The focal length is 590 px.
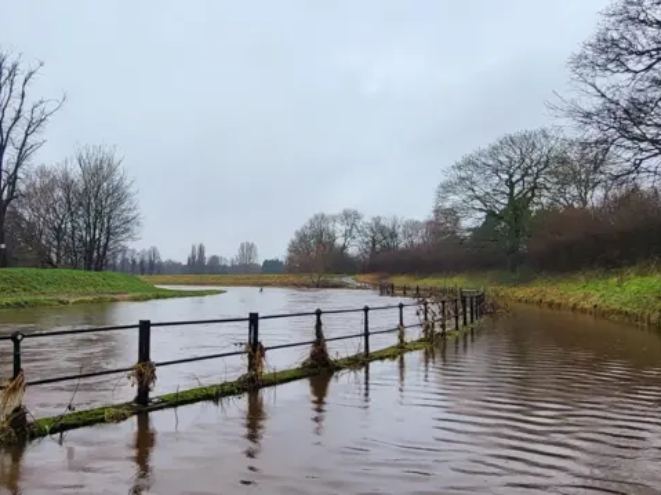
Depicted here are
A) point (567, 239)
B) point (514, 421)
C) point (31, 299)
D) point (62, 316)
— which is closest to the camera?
point (514, 421)

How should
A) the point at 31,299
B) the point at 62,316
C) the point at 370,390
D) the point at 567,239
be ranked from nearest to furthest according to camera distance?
the point at 370,390, the point at 62,316, the point at 31,299, the point at 567,239

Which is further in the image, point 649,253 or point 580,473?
point 649,253

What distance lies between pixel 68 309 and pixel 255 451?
2362cm

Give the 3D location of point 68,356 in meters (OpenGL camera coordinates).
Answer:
(-5.22, -2.17, -11.35)

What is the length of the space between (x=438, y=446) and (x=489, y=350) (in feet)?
25.0

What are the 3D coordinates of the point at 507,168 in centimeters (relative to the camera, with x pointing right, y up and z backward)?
(1294, 579, -4397)

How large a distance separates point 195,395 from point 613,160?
13.8 metres

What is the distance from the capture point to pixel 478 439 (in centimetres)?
565

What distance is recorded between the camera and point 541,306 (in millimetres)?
29957

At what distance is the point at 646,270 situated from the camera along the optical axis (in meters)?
26.3

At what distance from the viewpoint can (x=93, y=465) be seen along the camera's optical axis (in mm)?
4592

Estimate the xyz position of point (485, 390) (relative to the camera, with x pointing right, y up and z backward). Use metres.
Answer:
(2.10, -1.96, -8.14)

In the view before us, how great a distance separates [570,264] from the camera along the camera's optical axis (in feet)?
117

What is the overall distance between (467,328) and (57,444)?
13.7 metres

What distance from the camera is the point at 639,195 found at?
28147mm

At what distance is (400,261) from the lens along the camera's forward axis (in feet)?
250

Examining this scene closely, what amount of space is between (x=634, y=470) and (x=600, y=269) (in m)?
29.2

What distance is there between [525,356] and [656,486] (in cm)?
751

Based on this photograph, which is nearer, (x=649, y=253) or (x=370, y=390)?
(x=370, y=390)

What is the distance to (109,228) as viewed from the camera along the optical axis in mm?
54653

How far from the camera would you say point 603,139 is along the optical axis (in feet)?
52.1

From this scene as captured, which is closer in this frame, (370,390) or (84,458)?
(84,458)
